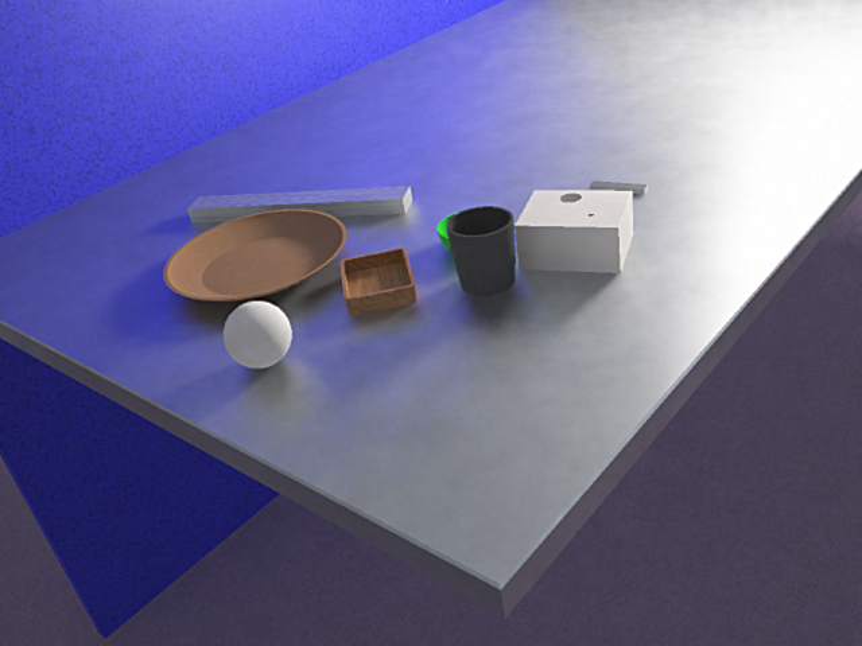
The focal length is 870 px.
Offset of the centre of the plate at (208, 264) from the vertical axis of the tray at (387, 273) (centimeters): 15.1 centimeters
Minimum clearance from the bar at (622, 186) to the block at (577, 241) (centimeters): 8.7 centimeters
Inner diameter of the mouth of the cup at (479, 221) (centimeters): 5.5 centimeters
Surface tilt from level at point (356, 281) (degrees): 0°
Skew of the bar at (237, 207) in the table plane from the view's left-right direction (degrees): 13°
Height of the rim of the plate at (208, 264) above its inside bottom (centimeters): 1.7 centimeters
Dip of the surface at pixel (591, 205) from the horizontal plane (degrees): 0°
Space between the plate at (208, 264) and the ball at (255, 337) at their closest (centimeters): 5.9 centimeters
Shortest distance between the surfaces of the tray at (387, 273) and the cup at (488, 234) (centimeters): 4.0 centimeters
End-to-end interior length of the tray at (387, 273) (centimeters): 7.5 centimeters
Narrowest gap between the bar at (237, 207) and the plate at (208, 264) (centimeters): 1.7 centimeters
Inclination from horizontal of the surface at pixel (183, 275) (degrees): 26°
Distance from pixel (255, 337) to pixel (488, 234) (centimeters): 21.6 centimeters
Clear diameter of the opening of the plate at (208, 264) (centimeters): 18.3 centimeters
